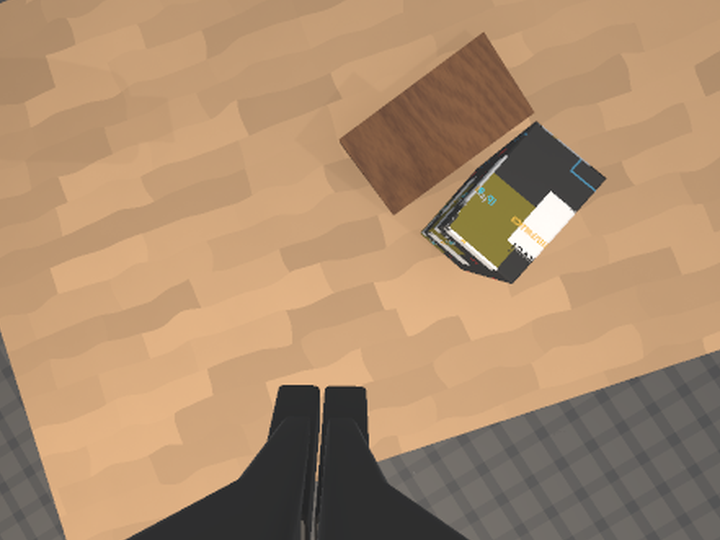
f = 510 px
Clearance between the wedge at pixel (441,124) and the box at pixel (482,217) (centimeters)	0.6
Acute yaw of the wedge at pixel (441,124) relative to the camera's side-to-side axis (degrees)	36
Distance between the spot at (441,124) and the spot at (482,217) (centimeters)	12.4
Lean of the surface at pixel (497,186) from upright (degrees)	90
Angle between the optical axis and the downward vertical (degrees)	3
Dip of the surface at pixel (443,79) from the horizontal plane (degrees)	14
